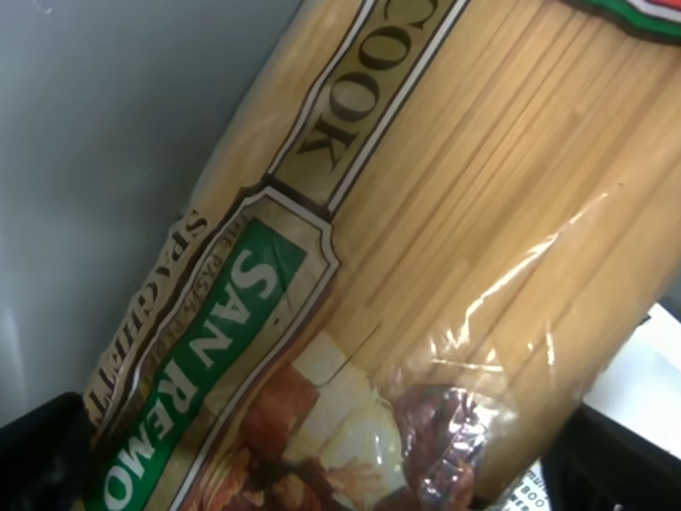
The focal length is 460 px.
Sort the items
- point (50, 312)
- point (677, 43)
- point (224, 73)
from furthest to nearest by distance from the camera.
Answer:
point (50, 312)
point (224, 73)
point (677, 43)

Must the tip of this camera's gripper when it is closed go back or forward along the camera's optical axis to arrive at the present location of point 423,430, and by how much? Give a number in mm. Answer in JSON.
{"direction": "back", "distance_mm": 23}

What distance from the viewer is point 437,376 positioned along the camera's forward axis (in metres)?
0.07

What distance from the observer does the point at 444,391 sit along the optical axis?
0.07 meters

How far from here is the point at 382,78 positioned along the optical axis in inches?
2.90

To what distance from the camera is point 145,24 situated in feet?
0.39

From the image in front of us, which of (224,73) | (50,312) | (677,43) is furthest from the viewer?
(50,312)

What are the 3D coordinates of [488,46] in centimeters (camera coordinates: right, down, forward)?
(2.3, -3.2, 7.2)

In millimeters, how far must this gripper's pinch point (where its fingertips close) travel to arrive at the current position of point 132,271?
75

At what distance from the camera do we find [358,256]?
0.243 ft

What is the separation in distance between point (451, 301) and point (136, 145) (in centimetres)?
10.1

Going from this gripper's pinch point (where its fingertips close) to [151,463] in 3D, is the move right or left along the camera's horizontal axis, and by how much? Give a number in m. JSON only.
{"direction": "left", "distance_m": 0.028}

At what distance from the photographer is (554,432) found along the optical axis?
0.08 meters

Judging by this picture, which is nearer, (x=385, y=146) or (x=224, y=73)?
(x=385, y=146)

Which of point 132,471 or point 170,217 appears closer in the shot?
point 132,471

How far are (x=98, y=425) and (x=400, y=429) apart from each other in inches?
2.35

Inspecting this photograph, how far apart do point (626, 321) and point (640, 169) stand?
0.92 inches

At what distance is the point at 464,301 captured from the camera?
0.236ft

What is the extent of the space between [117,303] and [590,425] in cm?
12.8

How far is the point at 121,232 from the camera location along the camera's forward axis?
0.438ft

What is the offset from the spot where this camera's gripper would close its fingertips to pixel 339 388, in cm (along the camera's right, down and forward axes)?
(0.7, -1.3, -2.2)

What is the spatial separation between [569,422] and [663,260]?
3.1cm

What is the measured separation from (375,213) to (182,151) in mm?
75

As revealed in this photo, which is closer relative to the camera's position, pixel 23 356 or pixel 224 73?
pixel 224 73

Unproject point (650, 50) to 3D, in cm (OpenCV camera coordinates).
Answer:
(4.7, -3.1, 7.3)

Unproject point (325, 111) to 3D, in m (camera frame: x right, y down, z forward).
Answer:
(-0.003, -0.024, 0.076)

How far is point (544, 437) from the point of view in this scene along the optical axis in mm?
76
